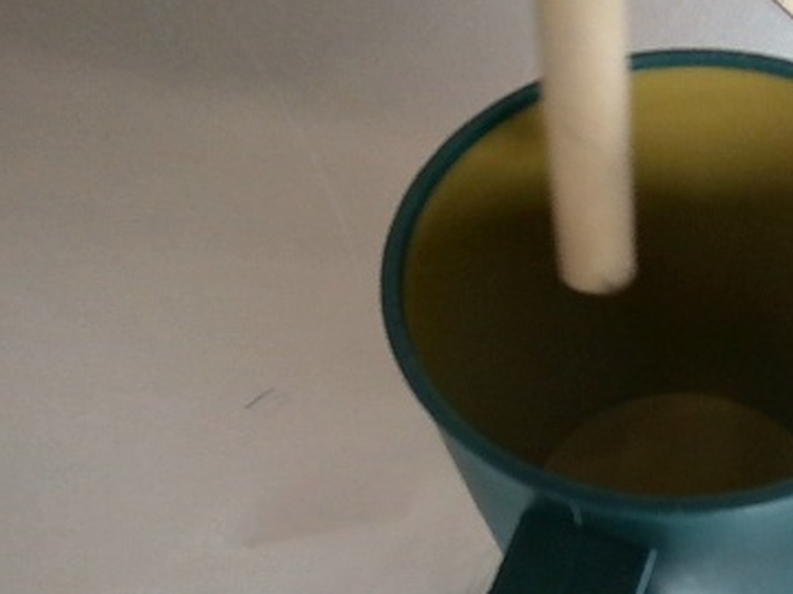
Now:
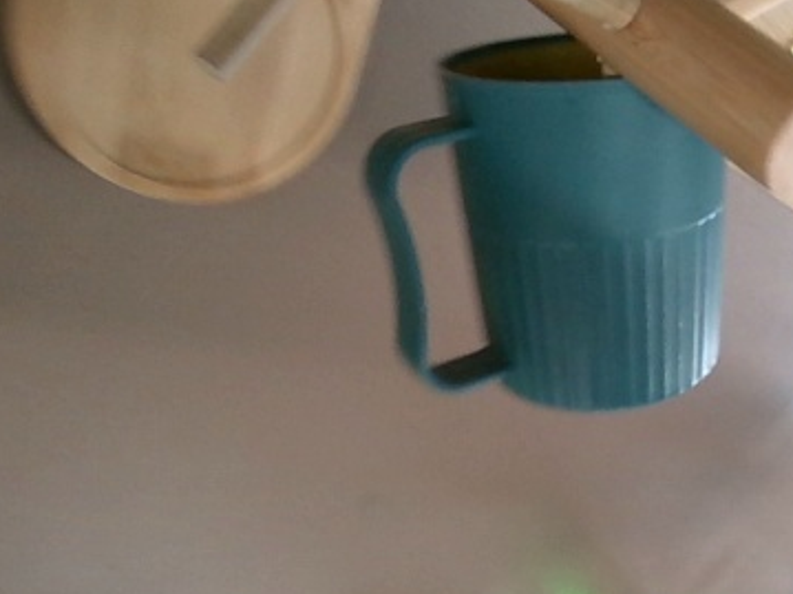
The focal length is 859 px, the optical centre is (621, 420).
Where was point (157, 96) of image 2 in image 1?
out of view
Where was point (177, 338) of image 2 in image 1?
out of view
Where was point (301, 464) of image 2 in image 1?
[159, 362]
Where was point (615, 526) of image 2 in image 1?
hidden
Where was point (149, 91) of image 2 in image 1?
out of view
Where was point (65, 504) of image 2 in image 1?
out of view
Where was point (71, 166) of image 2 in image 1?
out of view
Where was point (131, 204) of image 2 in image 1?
out of view
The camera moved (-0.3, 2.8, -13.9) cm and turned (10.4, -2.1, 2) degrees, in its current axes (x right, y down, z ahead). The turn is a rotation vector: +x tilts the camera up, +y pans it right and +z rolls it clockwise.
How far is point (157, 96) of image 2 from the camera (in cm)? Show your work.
In image 1: out of view, so can't triangulate
Estimated depth ≈ 36.1 cm
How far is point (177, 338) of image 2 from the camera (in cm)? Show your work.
In image 1: out of view, so can't triangulate
Estimated depth ≈ 46.2 cm
